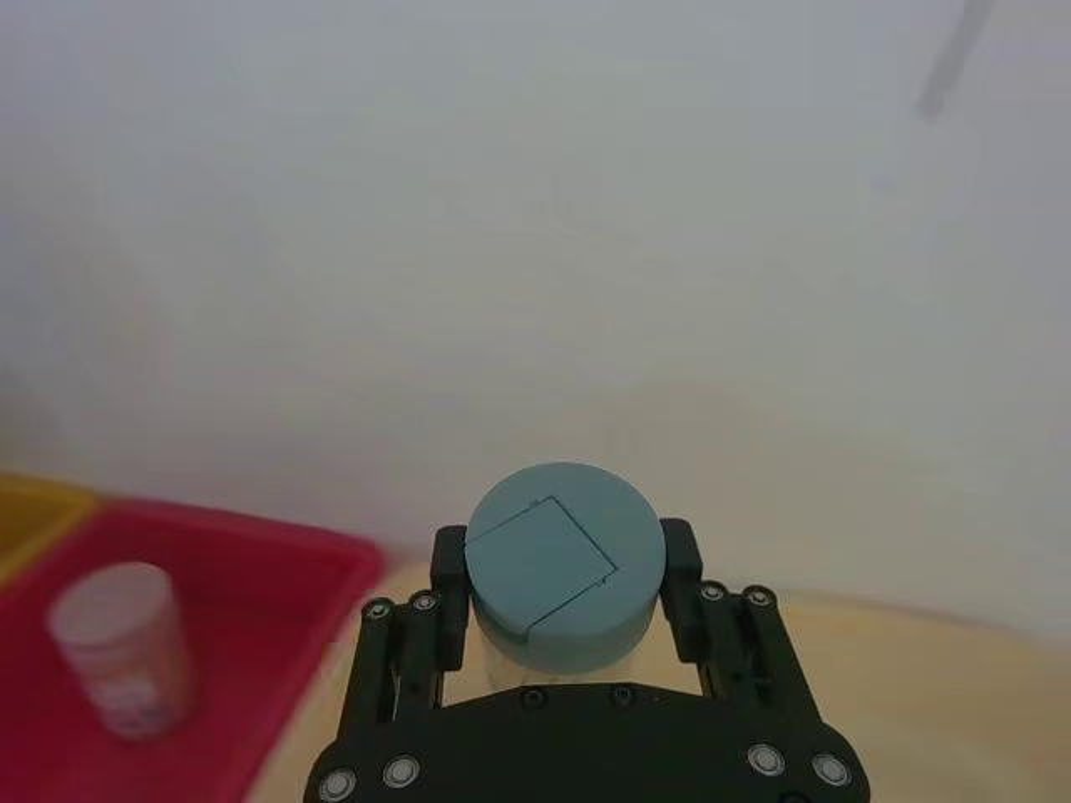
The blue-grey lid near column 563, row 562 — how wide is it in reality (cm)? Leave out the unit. 4.7
